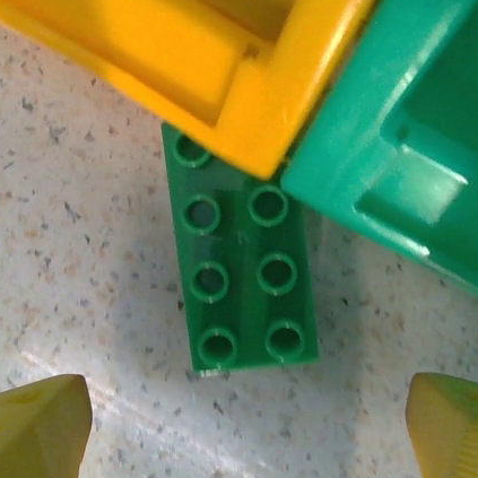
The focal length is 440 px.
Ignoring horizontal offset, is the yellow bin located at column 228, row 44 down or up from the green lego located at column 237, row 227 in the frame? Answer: up
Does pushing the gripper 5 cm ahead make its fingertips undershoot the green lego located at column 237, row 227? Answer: no
